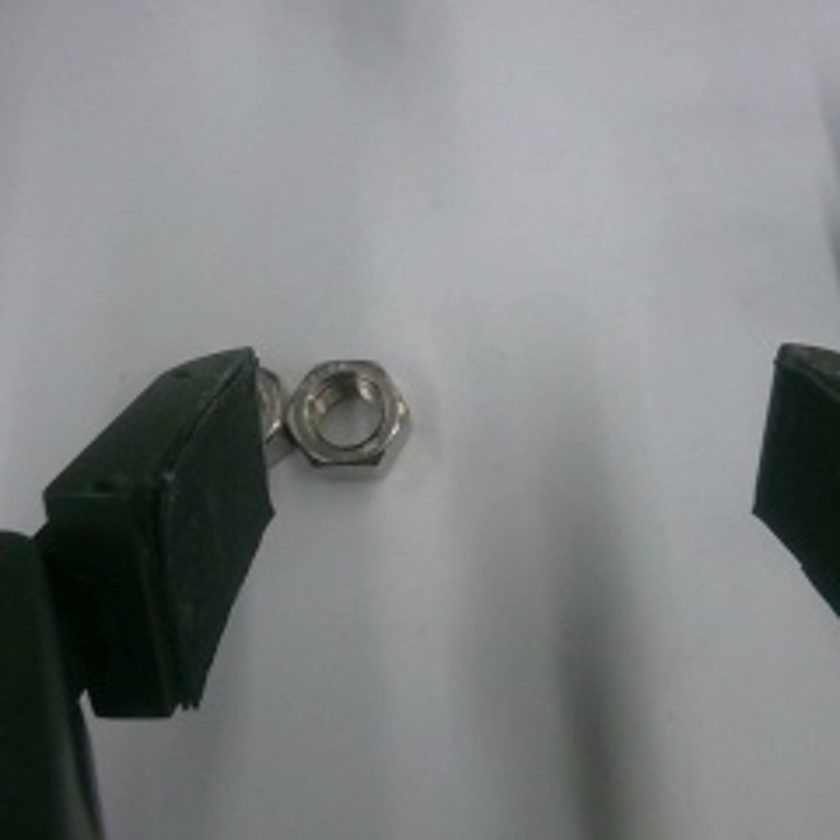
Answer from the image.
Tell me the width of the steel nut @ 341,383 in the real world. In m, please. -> 0.022 m.
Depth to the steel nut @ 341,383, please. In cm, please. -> 14.6 cm.
